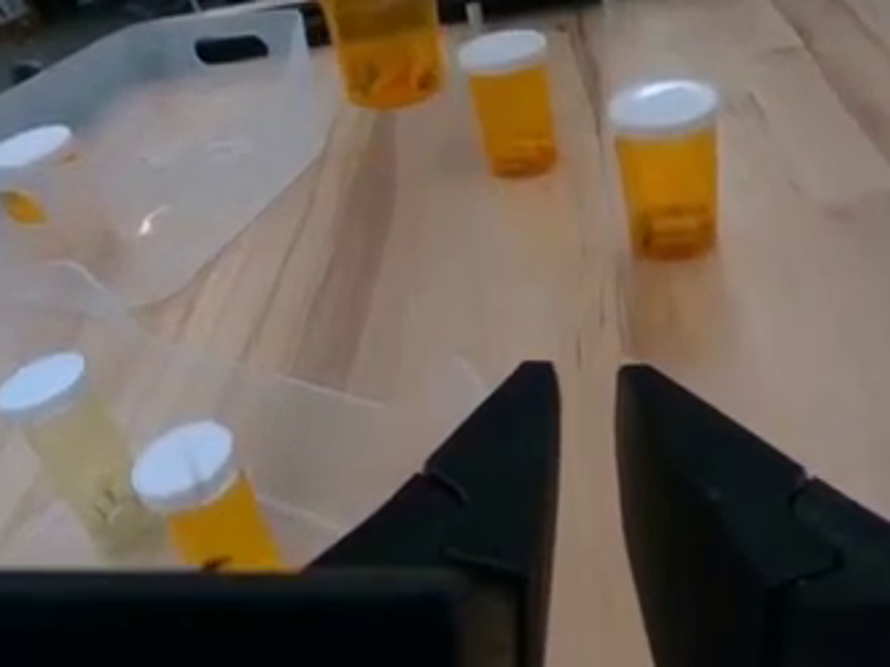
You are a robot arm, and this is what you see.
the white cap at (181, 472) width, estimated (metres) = 0.03
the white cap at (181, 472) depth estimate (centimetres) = 22
